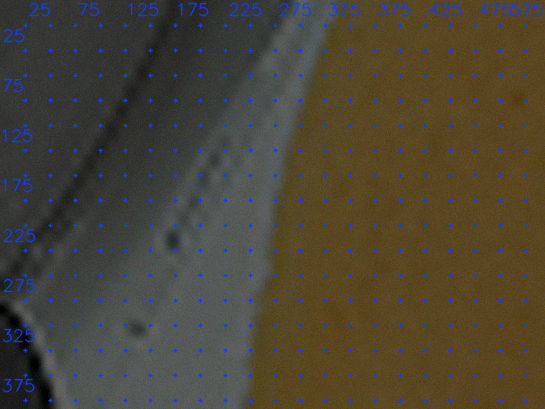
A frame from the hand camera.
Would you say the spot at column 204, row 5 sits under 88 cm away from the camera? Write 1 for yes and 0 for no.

1

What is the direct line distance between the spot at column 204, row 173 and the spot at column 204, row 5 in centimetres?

7.6 cm

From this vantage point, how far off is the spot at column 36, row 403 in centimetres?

75.5 cm

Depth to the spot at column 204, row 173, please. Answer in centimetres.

37.6 cm

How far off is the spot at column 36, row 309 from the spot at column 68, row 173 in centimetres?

6.7 cm

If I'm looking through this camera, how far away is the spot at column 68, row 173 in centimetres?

41.4 cm

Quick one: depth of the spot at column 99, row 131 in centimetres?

40.8 cm

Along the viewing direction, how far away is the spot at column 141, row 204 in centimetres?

39.8 cm

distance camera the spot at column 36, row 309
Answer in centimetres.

43.4 cm

